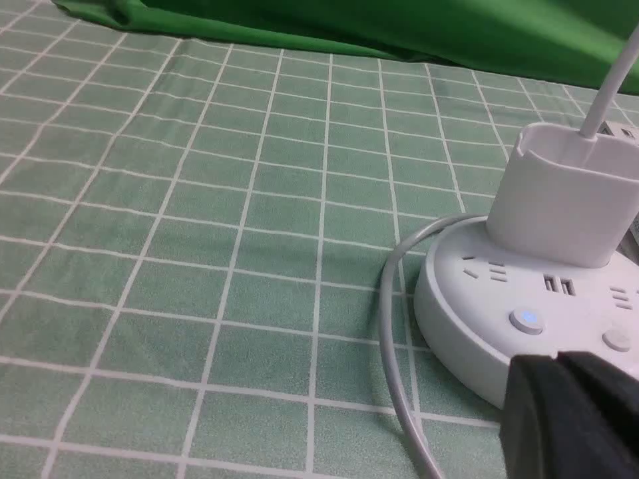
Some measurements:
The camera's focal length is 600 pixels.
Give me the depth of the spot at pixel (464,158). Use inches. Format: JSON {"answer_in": 19.0}
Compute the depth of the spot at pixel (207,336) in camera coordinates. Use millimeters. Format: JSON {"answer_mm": 292}
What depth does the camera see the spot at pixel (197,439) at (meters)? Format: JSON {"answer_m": 0.245}
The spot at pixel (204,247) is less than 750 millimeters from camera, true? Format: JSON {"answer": true}
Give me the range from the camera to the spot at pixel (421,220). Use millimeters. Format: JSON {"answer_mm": 402}
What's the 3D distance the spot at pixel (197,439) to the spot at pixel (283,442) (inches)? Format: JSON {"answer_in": 1.4}
